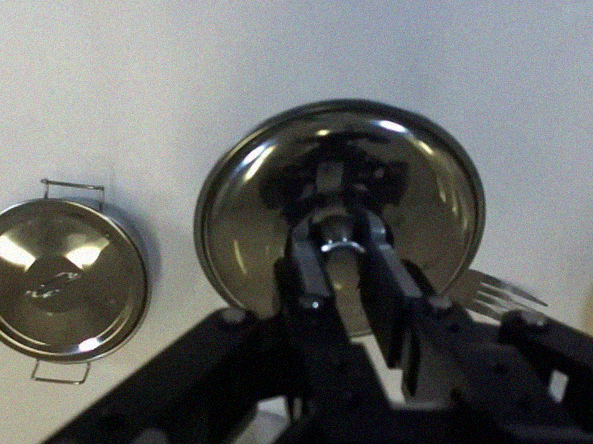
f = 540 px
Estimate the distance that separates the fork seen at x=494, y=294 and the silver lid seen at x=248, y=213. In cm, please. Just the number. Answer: 23
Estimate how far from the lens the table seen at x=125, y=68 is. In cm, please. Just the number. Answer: 30
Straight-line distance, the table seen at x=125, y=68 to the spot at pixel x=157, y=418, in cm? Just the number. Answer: 26
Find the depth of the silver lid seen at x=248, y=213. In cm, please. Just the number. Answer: 20
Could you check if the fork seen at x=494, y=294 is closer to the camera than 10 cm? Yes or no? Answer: no
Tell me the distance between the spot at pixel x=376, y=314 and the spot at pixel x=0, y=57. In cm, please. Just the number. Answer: 27
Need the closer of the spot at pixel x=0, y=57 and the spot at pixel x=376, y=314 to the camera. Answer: spot at pixel x=376, y=314
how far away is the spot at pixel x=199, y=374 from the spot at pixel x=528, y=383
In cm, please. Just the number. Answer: 6
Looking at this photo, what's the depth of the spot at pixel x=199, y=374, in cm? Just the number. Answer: 10
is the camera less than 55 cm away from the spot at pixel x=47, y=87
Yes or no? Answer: yes
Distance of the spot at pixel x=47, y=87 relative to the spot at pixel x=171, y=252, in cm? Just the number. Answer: 12
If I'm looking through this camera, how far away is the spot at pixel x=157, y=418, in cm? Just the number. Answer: 9
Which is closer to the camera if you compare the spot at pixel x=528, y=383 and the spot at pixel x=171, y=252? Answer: spot at pixel x=528, y=383
